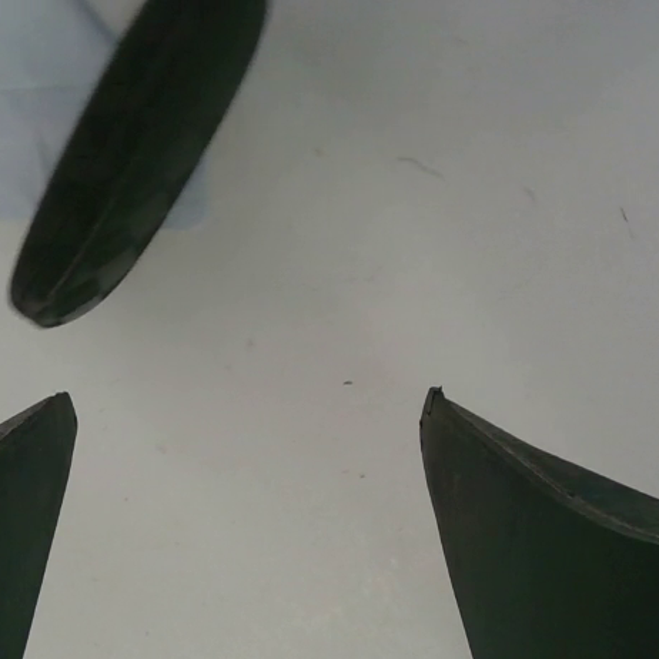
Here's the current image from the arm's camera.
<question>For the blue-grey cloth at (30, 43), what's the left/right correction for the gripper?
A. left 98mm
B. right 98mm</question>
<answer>A</answer>
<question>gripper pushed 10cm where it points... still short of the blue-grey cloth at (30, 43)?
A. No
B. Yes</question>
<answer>B</answer>
